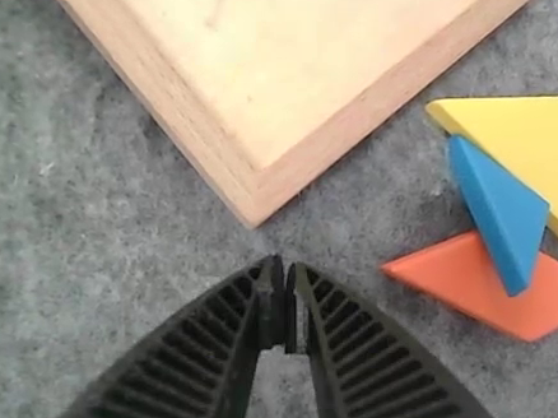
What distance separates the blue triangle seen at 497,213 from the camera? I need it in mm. 154
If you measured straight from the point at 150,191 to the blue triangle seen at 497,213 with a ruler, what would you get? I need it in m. 0.092
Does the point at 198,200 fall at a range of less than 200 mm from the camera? yes
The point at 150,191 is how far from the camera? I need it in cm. 14.9
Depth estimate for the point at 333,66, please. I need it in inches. 6.3
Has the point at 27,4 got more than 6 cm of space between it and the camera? yes
